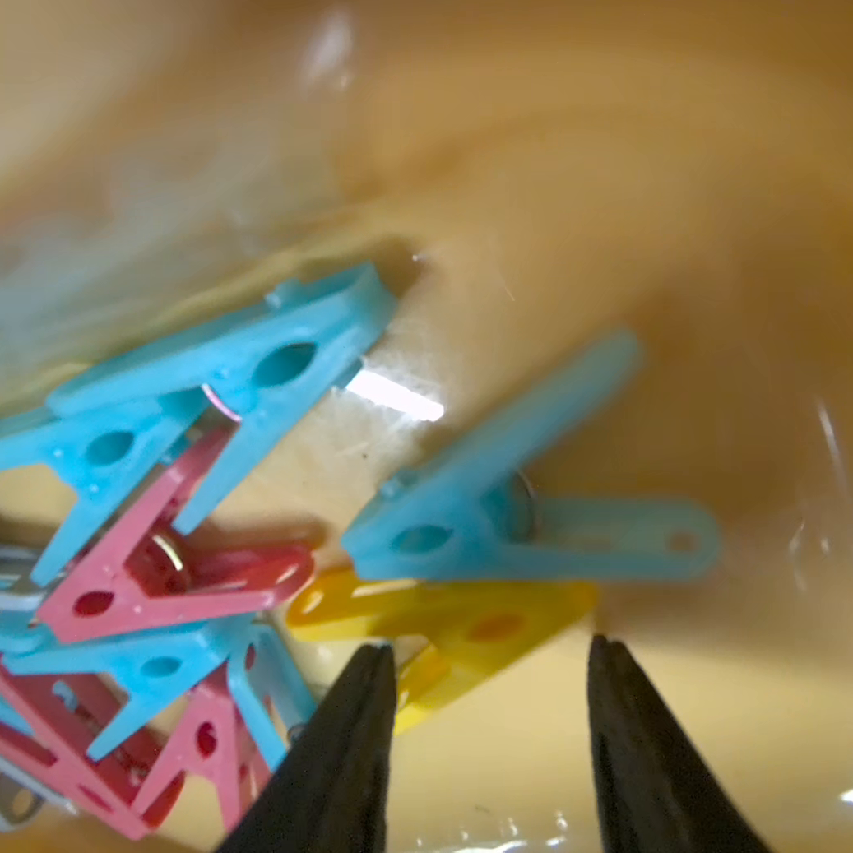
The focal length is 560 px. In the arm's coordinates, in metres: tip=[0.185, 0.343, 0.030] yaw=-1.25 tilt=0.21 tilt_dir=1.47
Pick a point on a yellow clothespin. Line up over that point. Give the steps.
Yellow clothespin: at (480, 621)
Going straight down, the gripper lands at: (497, 672)
Error right in the image ≈ -0.002 m
Error up in the image ≈ 0.012 m
Image right, in the arm's axes = (cos(yaw), sin(yaw)) = (cos(-1.25), sin(-1.25)) = (0.315, -0.949)
Image up, in the arm's axes = (-sin(yaw), cos(yaw)) = (0.949, 0.315)
Move = error right · image right + error up · image up = -0.002 · (0.315, -0.949) + 0.012 · (0.949, 0.315) = (0.011, 0.006) m
Target = tip + move = (0.185, 0.343) + (0.011, 0.006) = (0.196, 0.349) m
Length of the move = √(0.011² + 0.006²) = 0.013 m
Lined up already (within 0.02 m)? 0.013 < 0.02, so yes
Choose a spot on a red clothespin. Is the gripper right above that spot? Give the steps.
Red clothespin: at (140, 583)
Going straight down, the gripper lands at: (497, 672)
Error right in the image ≈ -0.067 m
Error up in the image ≈ 0.008 m
Image right, in the arm's axes = (cos(yaw), sin(yaw)) = (cos(-1.25), sin(-1.25)) = (0.315, -0.949)
Image up, in the arm's axes = (-sin(yaw), cos(yaw)) = (0.949, 0.315)
Move = error right · image right + error up · image up = -0.067 · (0.315, -0.949) + 0.008 · (0.949, 0.315) = (-0.014, 0.066) m
Target = tip + move = (0.185, 0.343) + (-0.014, 0.066) = (0.171, 0.409) m
Length of the move = √((-0.014)² + 0.066²) = 0.067 m
Lined up (within 0.02 m)? 0.067 ≥ 0.02, so no
